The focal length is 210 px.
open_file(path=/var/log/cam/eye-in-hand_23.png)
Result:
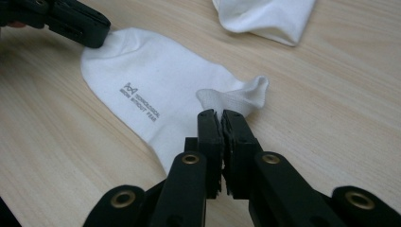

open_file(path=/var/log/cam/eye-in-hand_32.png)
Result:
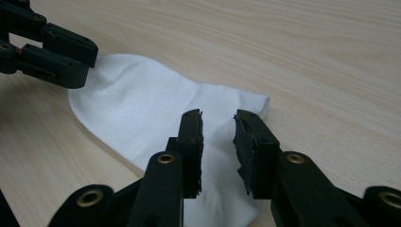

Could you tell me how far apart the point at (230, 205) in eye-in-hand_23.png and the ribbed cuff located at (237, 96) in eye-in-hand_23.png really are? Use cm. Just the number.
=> 6.4
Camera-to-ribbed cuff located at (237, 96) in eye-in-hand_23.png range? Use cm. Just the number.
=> 11.2
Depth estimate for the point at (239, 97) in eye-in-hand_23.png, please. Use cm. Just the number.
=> 11.1
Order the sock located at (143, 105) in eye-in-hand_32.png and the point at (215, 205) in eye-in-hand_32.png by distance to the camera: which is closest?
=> point at (215, 205) in eye-in-hand_32.png
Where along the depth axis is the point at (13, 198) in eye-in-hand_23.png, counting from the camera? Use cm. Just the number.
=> 13.4
